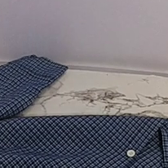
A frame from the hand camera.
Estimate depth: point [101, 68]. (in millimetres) It's about 591 mm away.
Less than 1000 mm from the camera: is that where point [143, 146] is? Yep.
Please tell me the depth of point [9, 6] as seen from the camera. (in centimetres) The camera is 51 cm from point [9, 6].
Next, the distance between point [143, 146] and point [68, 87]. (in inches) Around 7 in, point to point.
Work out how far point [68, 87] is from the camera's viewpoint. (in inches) I'd say 21 in.
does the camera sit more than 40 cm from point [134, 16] Yep.
